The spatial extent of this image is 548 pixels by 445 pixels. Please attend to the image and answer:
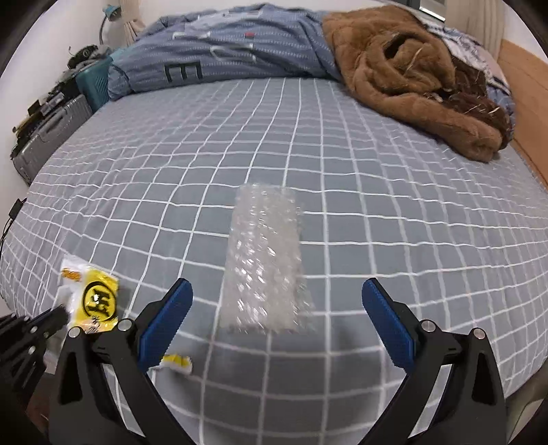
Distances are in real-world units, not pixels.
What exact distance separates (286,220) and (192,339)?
15.3 cm

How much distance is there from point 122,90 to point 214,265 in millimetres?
988

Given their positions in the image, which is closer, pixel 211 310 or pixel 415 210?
pixel 211 310

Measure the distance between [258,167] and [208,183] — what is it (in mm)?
74

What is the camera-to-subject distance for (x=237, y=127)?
375mm

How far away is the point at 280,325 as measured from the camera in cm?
16.6

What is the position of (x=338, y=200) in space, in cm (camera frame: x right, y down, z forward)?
(7.3, -2.8, 25.2)

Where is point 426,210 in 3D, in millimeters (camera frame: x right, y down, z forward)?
(209, -18, 247)

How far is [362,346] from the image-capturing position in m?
0.149

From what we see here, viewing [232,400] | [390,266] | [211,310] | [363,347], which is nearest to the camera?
[232,400]

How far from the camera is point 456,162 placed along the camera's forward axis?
0.331 m

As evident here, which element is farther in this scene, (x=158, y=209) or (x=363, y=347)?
(x=158, y=209)

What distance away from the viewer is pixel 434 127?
36.3 centimetres

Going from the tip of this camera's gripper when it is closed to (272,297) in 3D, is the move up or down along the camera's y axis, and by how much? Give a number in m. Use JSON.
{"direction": "down", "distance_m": 0.030}

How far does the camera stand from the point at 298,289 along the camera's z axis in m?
0.188

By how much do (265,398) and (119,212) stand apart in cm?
29.3

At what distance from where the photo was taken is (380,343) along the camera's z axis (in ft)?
0.491

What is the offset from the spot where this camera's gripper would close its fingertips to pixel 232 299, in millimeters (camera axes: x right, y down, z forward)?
(-44, 34, 52)

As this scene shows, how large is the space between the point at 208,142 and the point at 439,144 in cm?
51.5

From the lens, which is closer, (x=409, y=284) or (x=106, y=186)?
(x=409, y=284)

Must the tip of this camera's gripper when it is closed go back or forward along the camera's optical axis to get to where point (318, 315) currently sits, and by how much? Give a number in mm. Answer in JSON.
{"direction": "forward", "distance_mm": 42}

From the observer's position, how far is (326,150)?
322 mm

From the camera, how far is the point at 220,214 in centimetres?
24.1

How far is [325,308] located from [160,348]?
0.145 meters

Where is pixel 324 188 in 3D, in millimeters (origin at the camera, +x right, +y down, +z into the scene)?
(58, -44, 265)

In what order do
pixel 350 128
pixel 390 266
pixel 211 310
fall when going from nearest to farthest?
pixel 211 310 → pixel 390 266 → pixel 350 128

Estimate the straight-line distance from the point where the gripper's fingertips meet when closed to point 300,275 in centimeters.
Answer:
7.2
